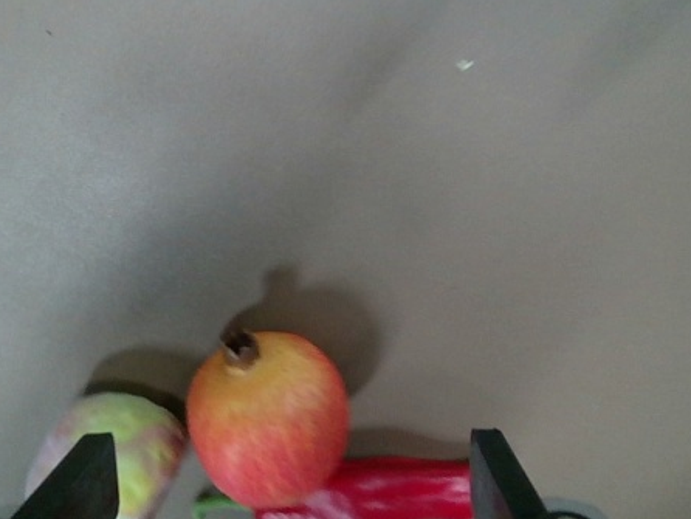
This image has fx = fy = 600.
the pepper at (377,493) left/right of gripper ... right
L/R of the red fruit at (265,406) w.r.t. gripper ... left
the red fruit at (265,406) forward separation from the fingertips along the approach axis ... 3.8 inches
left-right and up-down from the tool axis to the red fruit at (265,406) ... left 0.7 inches / down 1.2 inches
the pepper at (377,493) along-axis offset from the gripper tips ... 5.3 inches
